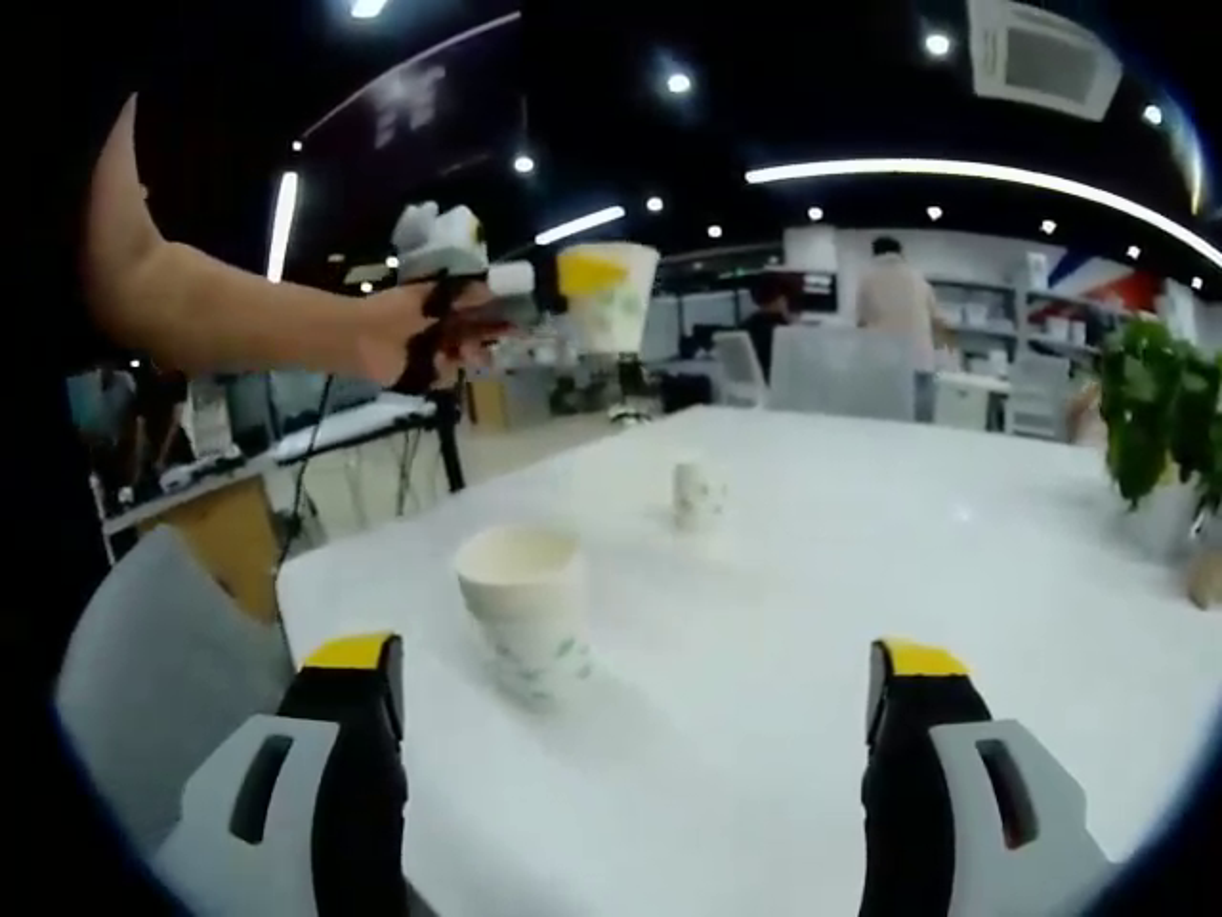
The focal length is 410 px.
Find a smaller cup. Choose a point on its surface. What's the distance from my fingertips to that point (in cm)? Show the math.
Where the fingertips would meet: at (664, 630), depth ~ 12.8 cm
Smaller cup: at (701, 491), depth ~ 42.5 cm
Ahead = object depth - fingertip depth = 42.5 - 12.8 = 29.7 cm
Right of the fingertips ~ 6.4 cm
Down from the fingertips ~ -2.7 cm
Straight-line distance = sqrt(ahead**2 + right**2 + down**2) = sqrt(29.7**2 + 6.4**2 + (-2.7)**2) = 30.5 cm
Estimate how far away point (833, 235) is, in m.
4.118
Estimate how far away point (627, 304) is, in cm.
28.7
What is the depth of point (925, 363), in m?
1.803
